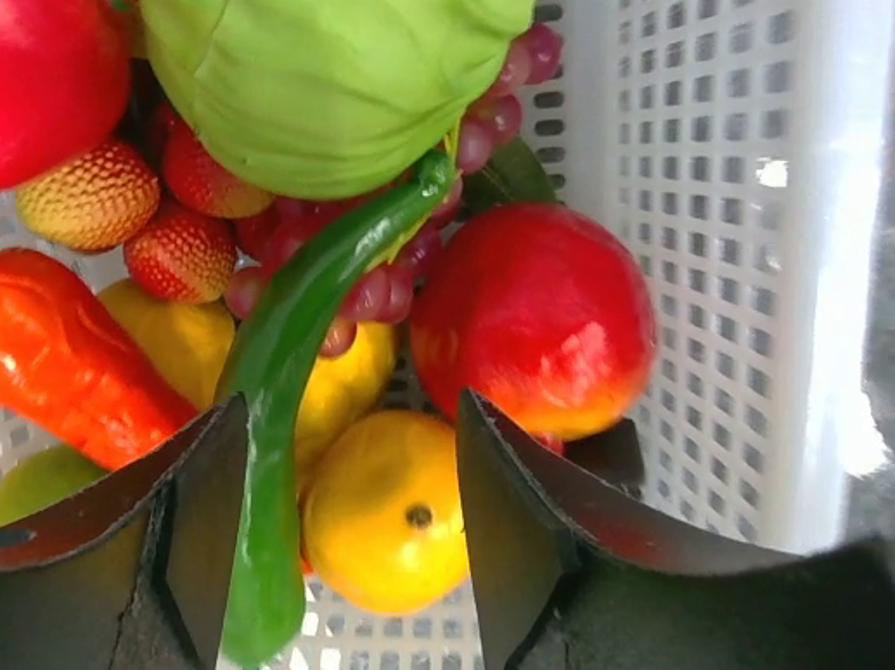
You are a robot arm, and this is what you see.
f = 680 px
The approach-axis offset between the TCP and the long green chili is 0.8 inches.
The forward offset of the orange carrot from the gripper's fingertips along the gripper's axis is 1.1 inches.
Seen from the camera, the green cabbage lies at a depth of 4.8 inches.
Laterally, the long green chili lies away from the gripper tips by 0.6 inches to the left.
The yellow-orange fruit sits 2.0 inches from the gripper's fingertips.
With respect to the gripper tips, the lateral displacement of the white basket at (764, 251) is 3.9 inches to the right.
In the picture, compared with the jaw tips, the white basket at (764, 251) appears higher.
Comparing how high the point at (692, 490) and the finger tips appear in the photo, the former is lower.
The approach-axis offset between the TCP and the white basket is 1.4 inches.
